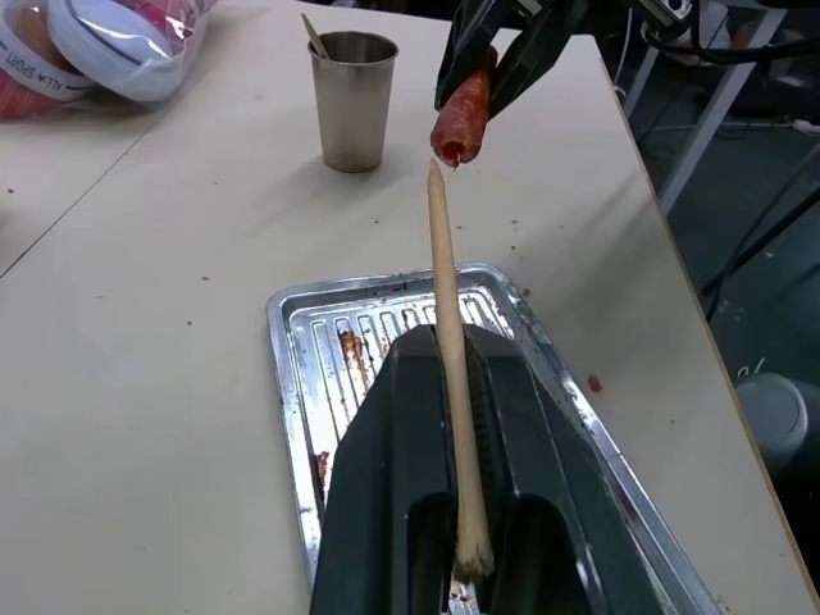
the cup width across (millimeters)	51
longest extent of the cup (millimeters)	98
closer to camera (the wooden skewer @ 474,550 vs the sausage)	wooden skewer
